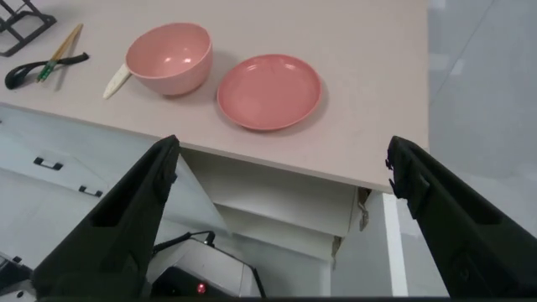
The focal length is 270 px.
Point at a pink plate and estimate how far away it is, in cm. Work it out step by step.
Pixel: (268, 91)
Endpoints: (216, 92), (321, 92)
Size in pixels = 321 − 216 = 105 px
True size ≈ 17.1 cm
Distance = focal length × true size ÷ size in pixels = 270 × 17.1 ÷ 105 = 44.0 cm
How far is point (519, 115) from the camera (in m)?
0.893
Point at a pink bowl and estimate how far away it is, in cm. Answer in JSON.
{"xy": [168, 57], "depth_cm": 50.8}
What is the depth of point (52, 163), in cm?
91.5
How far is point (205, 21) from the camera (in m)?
0.609
